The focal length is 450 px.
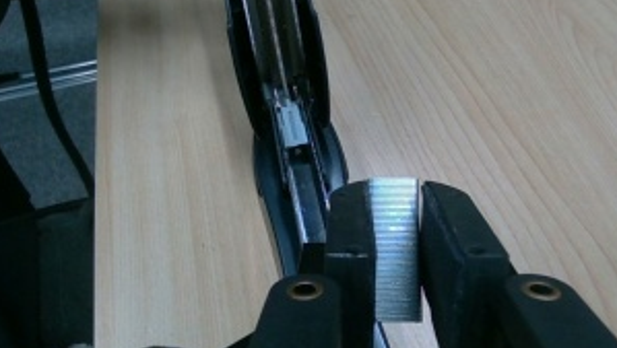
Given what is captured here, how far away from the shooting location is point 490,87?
304mm

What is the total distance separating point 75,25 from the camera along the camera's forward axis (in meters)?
1.49

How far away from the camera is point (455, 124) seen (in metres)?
0.29

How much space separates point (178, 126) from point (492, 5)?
265 millimetres

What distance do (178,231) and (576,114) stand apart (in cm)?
26.1

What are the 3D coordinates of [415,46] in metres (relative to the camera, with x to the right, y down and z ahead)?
(0.082, -0.097, 0.336)

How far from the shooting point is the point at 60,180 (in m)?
1.12

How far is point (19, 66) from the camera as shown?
54.37 inches

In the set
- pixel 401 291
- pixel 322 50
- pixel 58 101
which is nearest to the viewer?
pixel 401 291

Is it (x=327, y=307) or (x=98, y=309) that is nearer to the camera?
(x=327, y=307)

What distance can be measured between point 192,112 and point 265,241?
0.380ft

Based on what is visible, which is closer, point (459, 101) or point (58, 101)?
point (459, 101)

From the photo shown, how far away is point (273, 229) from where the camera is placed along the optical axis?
0.24 meters

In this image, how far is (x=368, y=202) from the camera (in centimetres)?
9.5

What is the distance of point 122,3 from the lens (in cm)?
39.9

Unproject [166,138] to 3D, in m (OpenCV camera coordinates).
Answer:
(-0.091, -0.022, 0.302)

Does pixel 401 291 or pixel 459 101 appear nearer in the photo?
pixel 401 291

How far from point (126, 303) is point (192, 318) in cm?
3.6

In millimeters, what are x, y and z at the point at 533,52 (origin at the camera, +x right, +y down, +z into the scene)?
(167, -91, 321)

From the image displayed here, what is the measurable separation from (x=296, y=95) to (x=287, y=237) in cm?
8.0

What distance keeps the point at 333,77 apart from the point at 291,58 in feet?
0.27

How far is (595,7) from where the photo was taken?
34.7cm

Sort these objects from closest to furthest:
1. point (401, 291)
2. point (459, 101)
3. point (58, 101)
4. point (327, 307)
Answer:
point (327, 307), point (401, 291), point (459, 101), point (58, 101)
